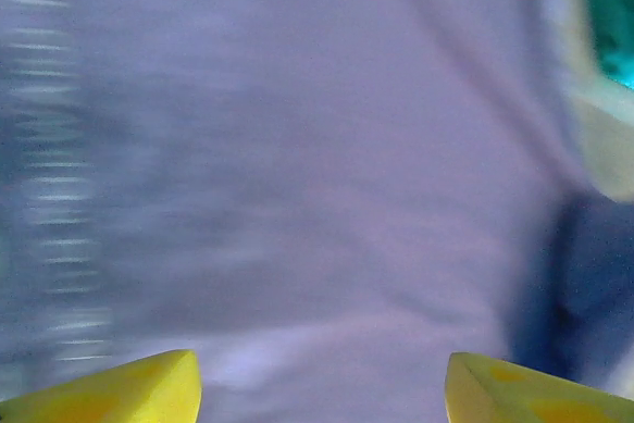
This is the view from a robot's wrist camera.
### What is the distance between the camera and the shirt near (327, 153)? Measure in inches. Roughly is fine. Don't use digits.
Seven inches.

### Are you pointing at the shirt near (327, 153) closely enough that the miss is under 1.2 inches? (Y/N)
Y.

